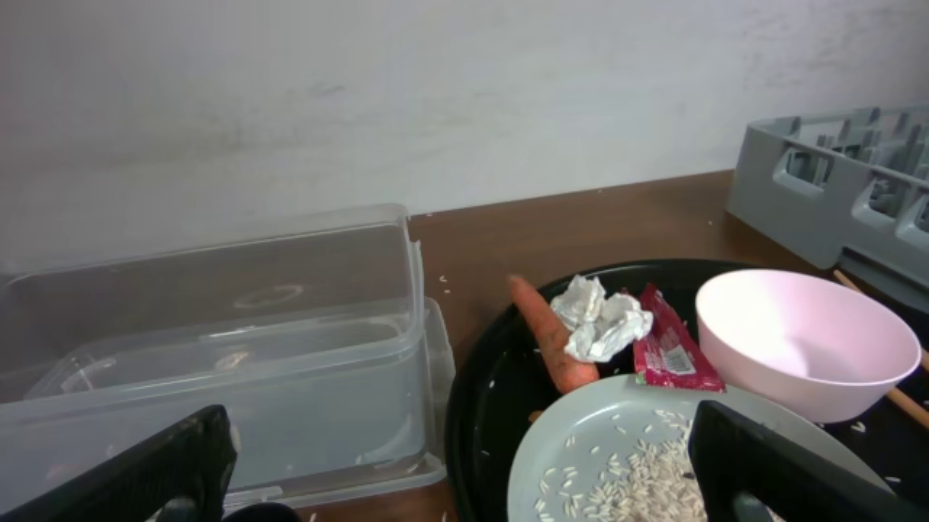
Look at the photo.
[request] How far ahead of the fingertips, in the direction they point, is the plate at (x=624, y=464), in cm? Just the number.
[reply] 12.2
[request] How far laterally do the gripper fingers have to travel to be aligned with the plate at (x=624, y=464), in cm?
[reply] right 9.2
